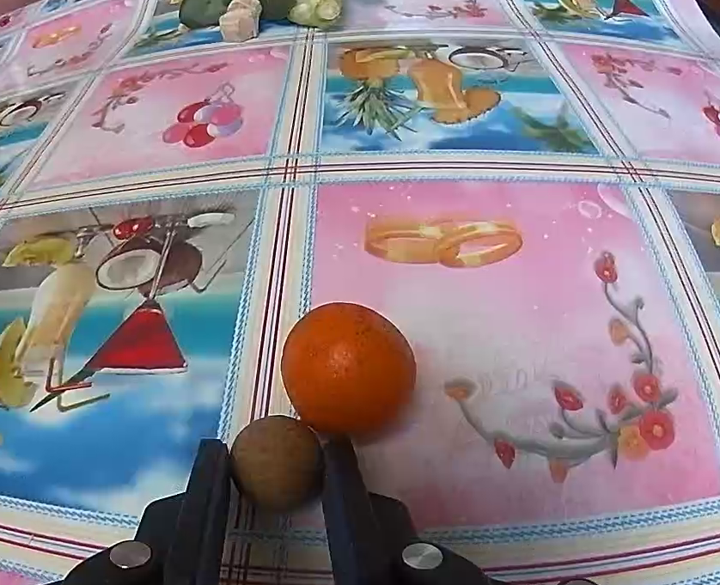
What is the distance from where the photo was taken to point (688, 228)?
0.181 m

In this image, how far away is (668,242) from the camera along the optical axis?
0.576 feet

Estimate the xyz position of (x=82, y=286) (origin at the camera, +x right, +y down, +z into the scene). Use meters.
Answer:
(-0.100, -0.003, 0.172)

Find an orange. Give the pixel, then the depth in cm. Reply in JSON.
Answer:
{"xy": [349, 367], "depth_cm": 11.6}

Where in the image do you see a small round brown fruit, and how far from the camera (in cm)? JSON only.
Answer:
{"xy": [278, 461], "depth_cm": 11.1}

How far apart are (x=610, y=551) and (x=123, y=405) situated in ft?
0.459

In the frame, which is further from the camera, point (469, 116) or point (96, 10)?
point (96, 10)

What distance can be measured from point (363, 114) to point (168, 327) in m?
0.136

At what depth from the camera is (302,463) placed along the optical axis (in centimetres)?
11.3

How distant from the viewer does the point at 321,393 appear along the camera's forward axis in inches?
4.60

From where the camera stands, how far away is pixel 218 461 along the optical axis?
106 millimetres

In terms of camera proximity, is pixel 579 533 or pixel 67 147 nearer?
pixel 579 533

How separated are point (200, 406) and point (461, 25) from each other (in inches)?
11.40

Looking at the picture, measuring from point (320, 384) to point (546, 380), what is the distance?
0.067 m

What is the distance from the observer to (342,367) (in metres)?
0.116

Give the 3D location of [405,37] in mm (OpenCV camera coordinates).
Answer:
(32, -155, 297)

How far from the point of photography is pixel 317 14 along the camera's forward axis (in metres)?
0.294

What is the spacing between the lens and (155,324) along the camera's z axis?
160 mm

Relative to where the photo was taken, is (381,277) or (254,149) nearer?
(381,277)
